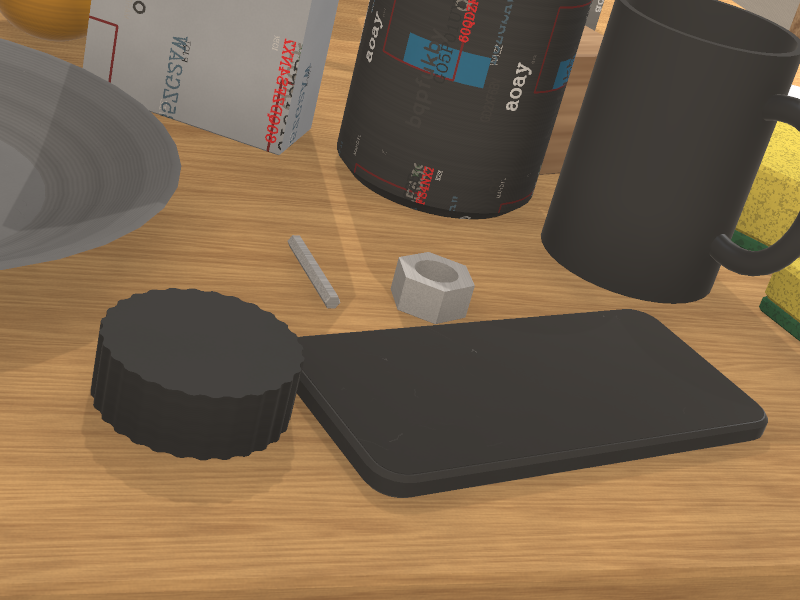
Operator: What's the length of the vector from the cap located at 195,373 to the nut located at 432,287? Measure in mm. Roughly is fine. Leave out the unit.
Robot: 121
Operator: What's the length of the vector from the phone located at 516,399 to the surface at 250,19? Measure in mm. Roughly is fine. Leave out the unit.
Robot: 217
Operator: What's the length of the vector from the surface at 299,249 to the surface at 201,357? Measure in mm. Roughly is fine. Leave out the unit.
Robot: 117
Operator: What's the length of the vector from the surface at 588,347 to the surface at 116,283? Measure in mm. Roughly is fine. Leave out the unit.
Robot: 163
